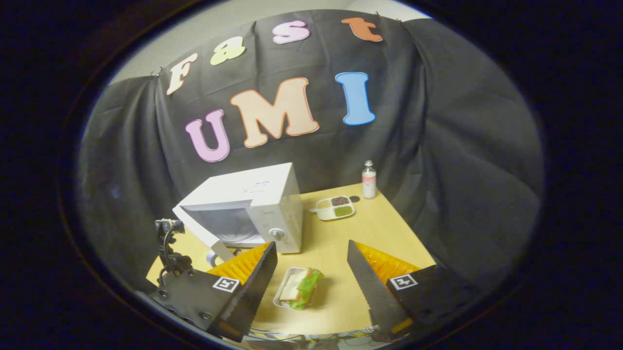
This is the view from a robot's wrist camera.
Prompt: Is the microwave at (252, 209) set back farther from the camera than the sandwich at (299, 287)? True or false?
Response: true

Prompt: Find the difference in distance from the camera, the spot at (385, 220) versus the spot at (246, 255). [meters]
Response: 0.418 metres

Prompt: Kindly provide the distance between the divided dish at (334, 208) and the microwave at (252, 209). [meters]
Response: 0.380 metres

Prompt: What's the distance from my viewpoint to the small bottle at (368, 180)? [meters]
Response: 0.635 metres

